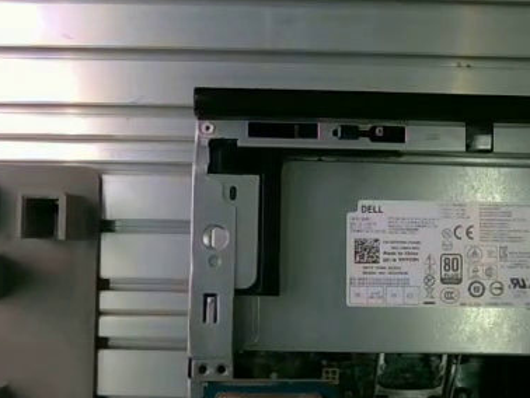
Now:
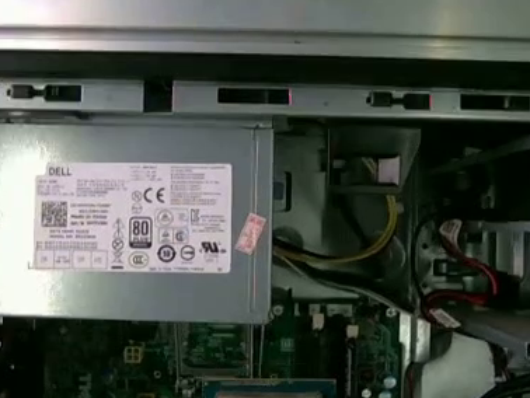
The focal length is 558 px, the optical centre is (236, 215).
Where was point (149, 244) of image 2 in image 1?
[459, 280]
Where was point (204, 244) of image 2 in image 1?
[512, 280]
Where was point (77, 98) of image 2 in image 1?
[401, 139]
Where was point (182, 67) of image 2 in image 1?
[504, 110]
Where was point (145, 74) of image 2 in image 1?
[466, 116]
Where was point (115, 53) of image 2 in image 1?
[442, 96]
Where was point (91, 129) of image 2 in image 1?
[402, 168]
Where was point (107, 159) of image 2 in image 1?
[418, 197]
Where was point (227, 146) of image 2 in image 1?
out of view
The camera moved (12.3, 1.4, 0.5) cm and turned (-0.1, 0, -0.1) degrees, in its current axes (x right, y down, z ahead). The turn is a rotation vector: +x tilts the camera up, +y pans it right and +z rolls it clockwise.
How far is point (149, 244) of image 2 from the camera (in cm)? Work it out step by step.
Same point in image 1: (459, 280)
Lens distortion: small
Without the rotation = (459, 280) rotated by (0.1, 0, 0.1) degrees = (459, 279)
Shift in x = 459 - 149 = 310 px
Pixels from centre = 459 - 236 = 223 px
Depth = (focal length × move right - pixels from centre × move ahead) / shift = (558 × 12.3 - 223 × 0.5) / 310 = (6863.4 - 111.5) / 310 = 6751.9 / 310 = 21.8 cm
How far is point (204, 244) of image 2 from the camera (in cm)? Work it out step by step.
Same point in image 1: (512, 280)
Lens distortion: small
Without the rotation = (512, 280) rotated by (0.1, 0, 0.1) degrees = (512, 279)
Shift in x = 512 - 204 = 308 px
Pixels from centre = 512 - 236 = 276 px
Depth = (focal length × move right - pixels from centre × move ahead) / shift = (558 × 12.3 - 276 × 0.5) / 308 = (6863.4 - 138) / 308 = 6725.4 / 308 = 21.8 cm
